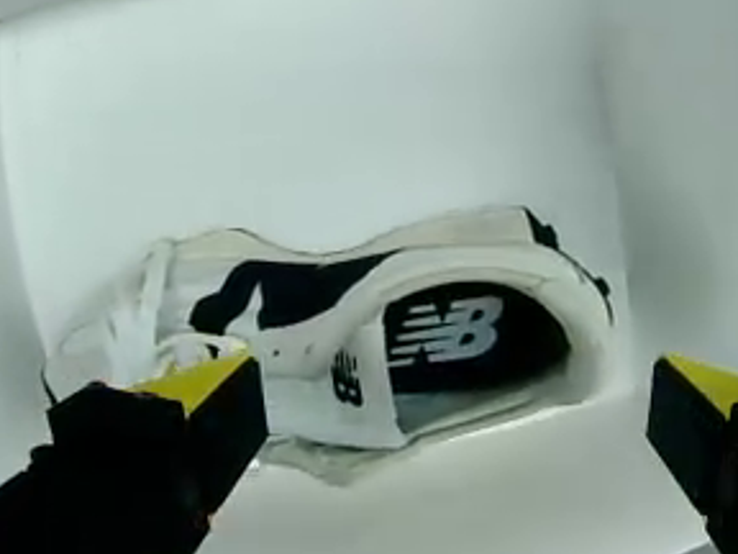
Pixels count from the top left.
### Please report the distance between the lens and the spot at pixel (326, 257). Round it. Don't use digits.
eleven inches

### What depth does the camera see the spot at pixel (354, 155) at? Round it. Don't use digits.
eleven inches

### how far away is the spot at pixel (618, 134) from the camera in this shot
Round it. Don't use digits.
ten inches

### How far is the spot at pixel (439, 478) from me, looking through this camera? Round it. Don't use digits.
eleven inches

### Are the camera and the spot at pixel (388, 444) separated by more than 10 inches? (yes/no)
no

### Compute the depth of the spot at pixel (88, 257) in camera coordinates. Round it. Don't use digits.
twelve inches

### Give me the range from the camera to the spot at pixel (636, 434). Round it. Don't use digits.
ten inches

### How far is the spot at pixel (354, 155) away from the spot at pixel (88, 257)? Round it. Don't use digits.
seven inches

